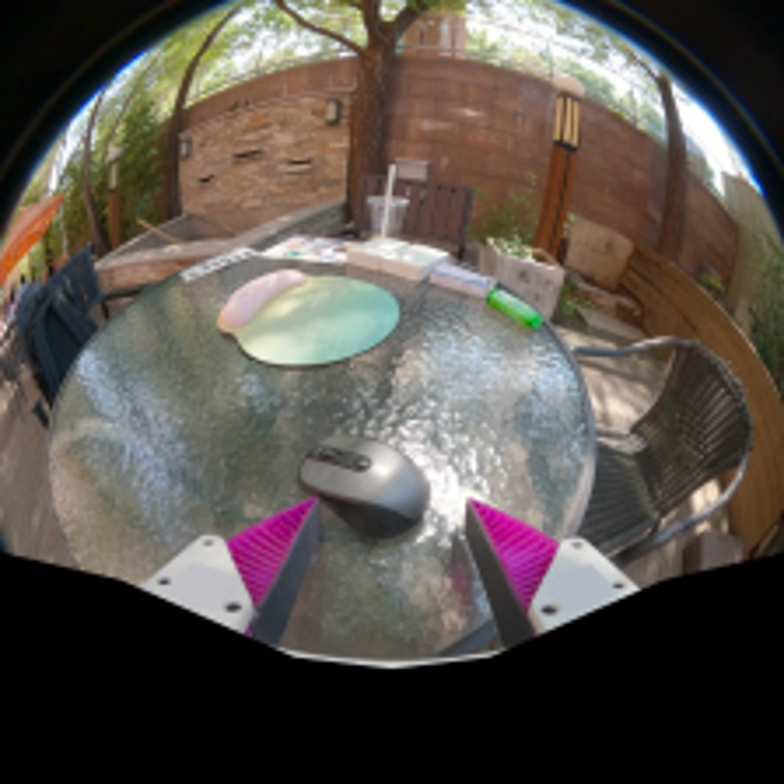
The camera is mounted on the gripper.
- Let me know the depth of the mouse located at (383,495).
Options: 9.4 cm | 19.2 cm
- 19.2 cm
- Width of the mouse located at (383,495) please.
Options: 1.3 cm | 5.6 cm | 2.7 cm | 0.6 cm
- 5.6 cm
